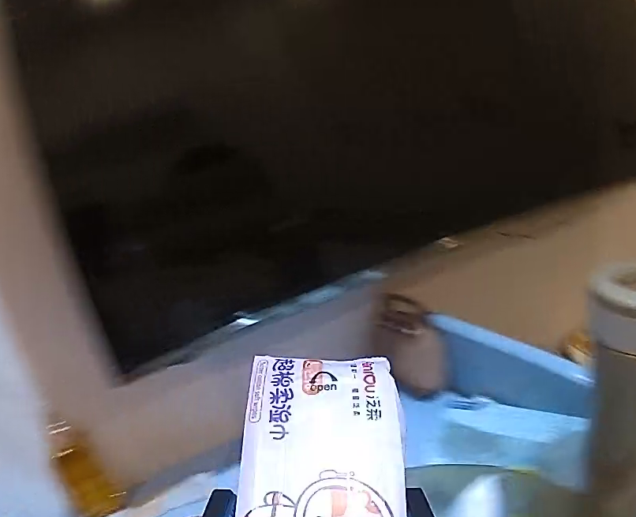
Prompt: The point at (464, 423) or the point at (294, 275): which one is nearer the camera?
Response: The point at (464, 423).

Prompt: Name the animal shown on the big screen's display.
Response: None; the screen is dark.

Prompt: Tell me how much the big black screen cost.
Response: I can't tell what the screen cost from this photo.

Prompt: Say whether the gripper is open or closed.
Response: The gripper is partly open, with its dark fingers apart on either side of a pack.

